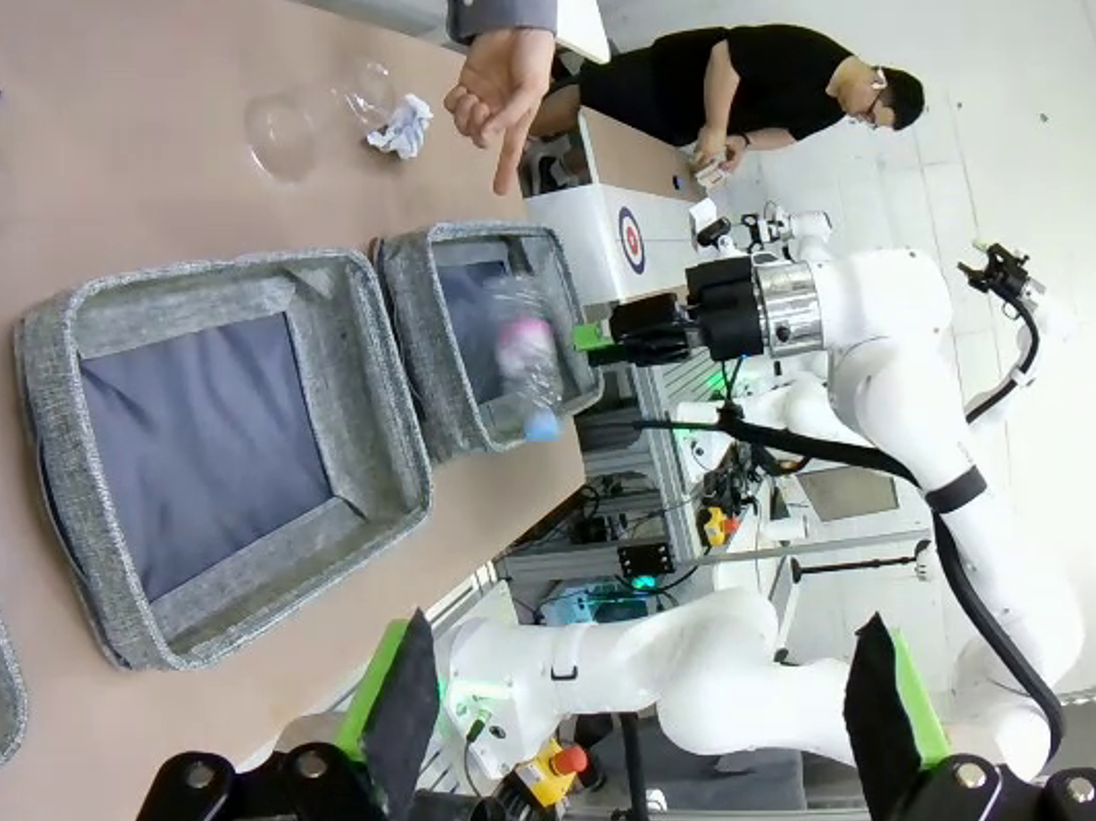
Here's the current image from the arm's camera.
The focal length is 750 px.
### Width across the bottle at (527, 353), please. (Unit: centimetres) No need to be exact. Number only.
7

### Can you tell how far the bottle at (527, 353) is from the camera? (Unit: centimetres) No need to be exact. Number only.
85

